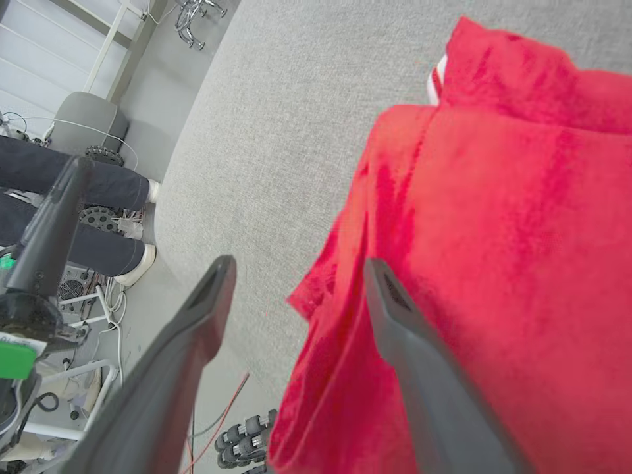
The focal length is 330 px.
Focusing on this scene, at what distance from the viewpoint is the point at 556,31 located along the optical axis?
0.136 metres

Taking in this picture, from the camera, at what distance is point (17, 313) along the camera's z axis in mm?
168

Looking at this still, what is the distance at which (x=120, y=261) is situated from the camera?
3.923ft

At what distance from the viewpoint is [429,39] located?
17.4 centimetres

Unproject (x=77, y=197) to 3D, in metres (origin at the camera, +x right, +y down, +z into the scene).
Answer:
(-0.149, -0.025, 0.187)

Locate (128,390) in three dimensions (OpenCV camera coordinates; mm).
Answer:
(-37, 31, 61)

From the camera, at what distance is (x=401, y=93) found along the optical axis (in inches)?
6.98

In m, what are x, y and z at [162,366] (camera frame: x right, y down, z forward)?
(-0.033, 0.028, 0.067)

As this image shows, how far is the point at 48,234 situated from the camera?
176 mm

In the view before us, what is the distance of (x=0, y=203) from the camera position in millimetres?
855

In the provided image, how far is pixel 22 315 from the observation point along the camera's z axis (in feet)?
0.557

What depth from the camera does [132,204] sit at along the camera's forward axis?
1255 millimetres
